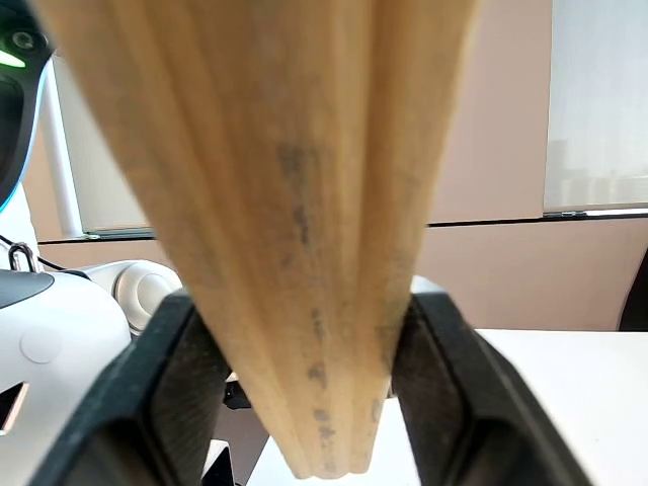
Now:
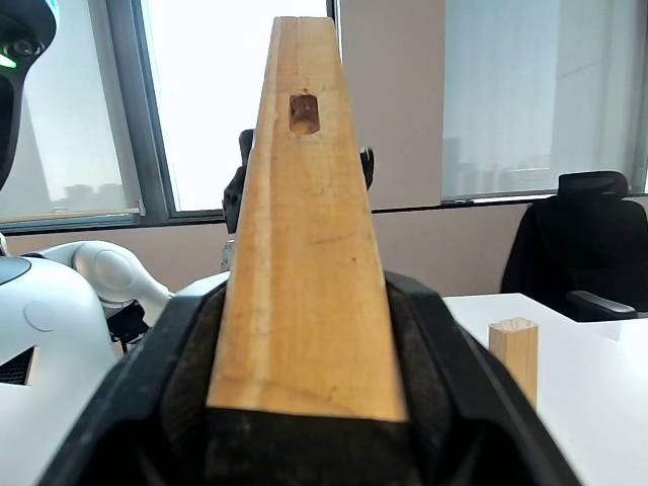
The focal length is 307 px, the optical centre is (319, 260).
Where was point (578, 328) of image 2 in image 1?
out of view
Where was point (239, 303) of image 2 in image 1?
moved
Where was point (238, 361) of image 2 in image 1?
moved
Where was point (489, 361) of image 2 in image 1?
on the gripper
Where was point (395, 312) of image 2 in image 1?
on the gripper
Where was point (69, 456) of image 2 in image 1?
on the gripper
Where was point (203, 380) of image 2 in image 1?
on the gripper
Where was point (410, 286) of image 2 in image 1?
on the gripper
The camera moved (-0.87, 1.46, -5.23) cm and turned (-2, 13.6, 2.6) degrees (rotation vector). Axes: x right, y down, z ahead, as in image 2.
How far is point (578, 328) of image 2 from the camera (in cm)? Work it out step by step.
In image 1: out of view, so can't triangulate
Depth ≈ 67.5 cm
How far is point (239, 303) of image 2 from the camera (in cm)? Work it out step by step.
In image 1: it moved, so can't triangulate
Depth ≈ 7.6 cm
